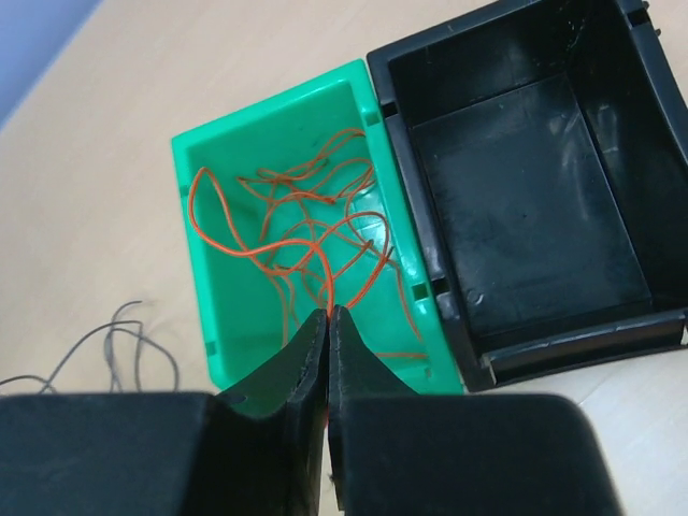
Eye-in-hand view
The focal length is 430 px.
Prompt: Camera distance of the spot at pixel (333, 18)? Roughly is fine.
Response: Around 0.32 m.

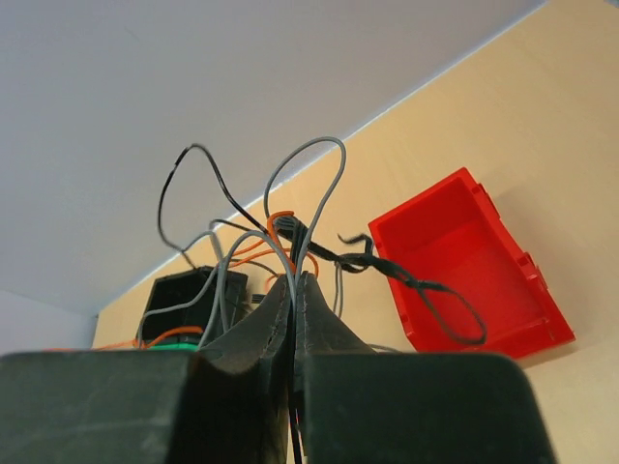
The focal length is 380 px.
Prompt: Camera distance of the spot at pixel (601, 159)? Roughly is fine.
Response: Around 0.39 m.

